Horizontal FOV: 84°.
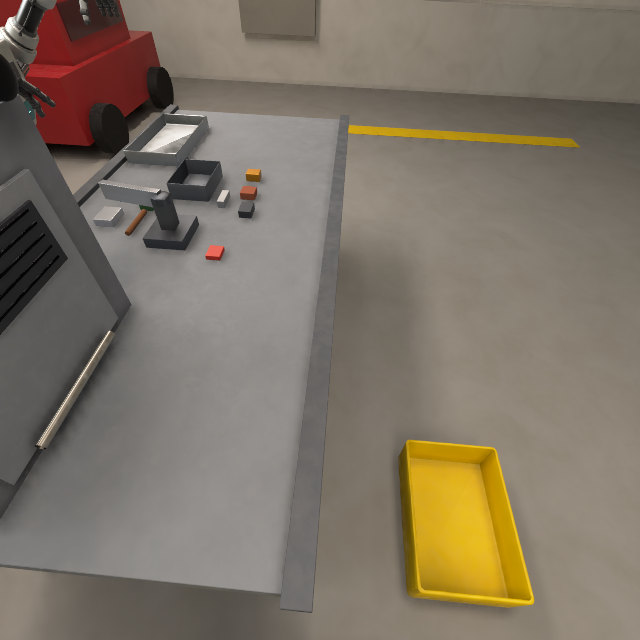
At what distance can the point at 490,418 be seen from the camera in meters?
1.762

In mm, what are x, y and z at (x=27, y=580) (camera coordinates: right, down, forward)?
(-1068, 951, 1285)

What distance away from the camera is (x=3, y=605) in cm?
123.7

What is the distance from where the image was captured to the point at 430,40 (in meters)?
4.794

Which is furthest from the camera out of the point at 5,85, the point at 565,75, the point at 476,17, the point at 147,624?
the point at 565,75

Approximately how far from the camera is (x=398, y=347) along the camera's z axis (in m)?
2.043

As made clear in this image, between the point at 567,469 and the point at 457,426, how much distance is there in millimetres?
496

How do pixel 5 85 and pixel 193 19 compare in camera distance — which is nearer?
pixel 5 85

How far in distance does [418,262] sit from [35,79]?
3.465 metres

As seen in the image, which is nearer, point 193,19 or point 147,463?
point 147,463

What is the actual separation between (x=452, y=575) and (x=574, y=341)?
1539 mm

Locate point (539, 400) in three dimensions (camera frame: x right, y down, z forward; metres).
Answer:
(1.146, 0.420, 1.837)

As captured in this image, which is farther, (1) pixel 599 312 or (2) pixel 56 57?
(2) pixel 56 57

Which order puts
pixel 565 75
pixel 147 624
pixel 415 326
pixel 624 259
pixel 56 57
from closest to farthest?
pixel 147 624
pixel 415 326
pixel 624 259
pixel 56 57
pixel 565 75

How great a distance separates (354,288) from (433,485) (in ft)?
4.188

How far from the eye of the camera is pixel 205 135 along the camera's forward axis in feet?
6.183

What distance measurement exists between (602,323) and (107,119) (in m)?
4.376

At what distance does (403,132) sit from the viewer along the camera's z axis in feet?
13.639

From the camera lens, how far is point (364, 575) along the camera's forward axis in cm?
132.2

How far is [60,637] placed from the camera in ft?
3.892

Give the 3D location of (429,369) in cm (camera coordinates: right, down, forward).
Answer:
(60.6, 27.4, 194.7)

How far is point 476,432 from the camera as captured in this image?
1710 mm

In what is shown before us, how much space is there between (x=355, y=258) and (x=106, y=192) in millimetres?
1695
